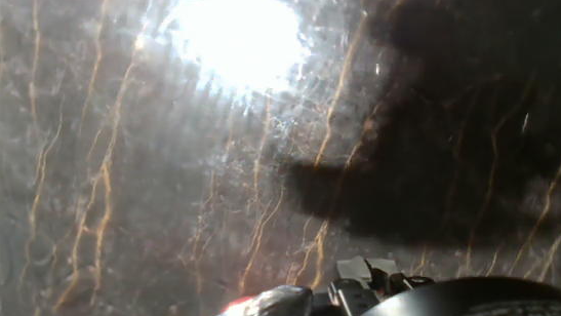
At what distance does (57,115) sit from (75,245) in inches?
3.50

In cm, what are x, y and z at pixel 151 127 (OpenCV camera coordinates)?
(-8.1, -1.9, 29.4)

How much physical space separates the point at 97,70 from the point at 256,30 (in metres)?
0.100

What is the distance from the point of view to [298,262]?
313 millimetres

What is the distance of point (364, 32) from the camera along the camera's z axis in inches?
10.77

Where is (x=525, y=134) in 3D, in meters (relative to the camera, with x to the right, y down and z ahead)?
(0.149, -0.014, 0.283)

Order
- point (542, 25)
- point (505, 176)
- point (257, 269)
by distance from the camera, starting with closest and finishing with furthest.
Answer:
point (542, 25) < point (505, 176) < point (257, 269)

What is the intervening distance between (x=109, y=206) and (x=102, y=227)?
1.6 cm

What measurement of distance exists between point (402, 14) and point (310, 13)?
0.175 ft

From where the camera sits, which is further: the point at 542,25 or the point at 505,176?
the point at 505,176

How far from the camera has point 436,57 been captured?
0.275m

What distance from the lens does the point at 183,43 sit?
0.280 m

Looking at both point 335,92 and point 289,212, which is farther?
point 289,212

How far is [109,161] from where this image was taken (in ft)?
0.986

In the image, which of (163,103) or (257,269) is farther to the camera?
(257,269)

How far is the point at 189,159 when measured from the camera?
29.8cm

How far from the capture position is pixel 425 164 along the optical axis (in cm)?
29.1

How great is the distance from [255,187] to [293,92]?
66mm

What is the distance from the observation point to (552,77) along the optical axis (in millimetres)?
275

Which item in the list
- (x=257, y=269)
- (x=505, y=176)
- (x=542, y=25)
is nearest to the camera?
(x=542, y=25)

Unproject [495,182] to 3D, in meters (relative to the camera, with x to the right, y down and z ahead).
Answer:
(0.135, 0.015, 0.292)

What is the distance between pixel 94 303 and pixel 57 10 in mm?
195

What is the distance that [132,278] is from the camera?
0.321m
